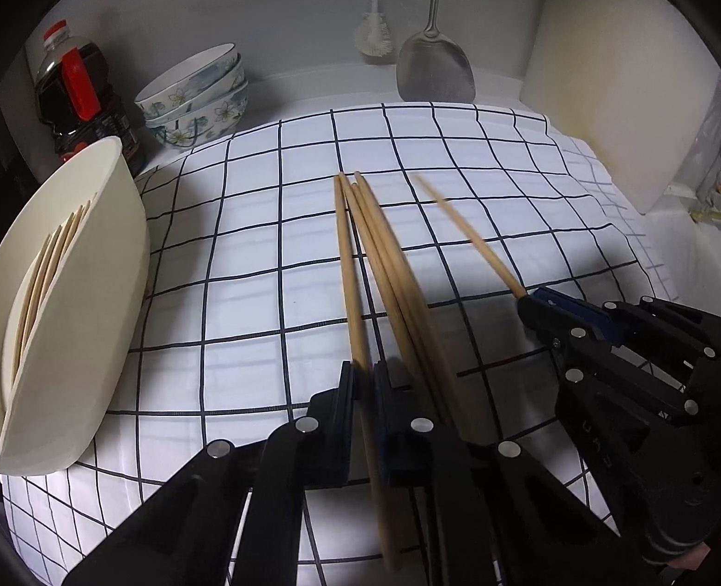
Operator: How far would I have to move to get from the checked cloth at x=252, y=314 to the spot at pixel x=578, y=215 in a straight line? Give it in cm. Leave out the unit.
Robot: 25.6
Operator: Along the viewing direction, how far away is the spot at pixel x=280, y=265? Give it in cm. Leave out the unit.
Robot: 16.0
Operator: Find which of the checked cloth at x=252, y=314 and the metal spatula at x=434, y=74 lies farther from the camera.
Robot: metal spatula
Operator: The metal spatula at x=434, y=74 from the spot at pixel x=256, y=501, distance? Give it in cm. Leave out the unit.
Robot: 33.6
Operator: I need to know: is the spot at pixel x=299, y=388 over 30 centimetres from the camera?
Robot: nope
